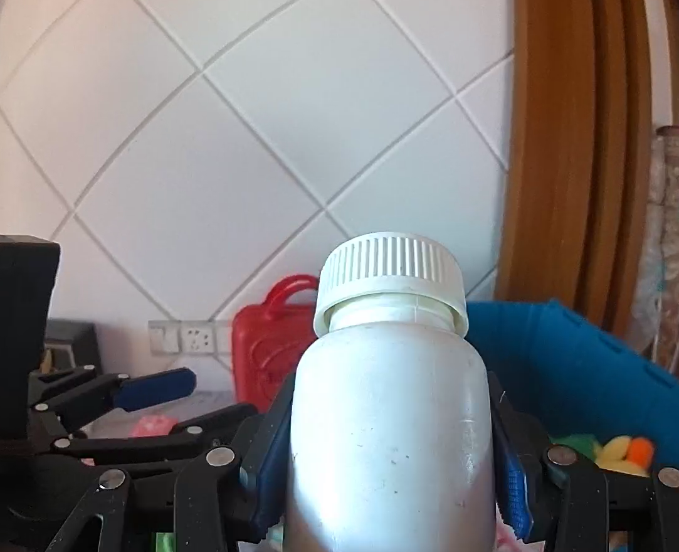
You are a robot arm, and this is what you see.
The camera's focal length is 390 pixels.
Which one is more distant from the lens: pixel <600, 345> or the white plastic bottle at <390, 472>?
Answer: Pixel <600, 345>
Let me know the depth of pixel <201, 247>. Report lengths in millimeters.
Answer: Roughly 818 millimeters
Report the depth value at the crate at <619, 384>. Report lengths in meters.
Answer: Roughly 0.43 meters
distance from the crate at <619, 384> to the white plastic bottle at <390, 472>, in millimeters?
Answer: Roughly 530 millimeters
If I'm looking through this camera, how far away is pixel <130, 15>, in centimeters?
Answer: Roughly 65 centimeters
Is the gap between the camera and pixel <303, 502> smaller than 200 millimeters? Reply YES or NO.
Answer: YES
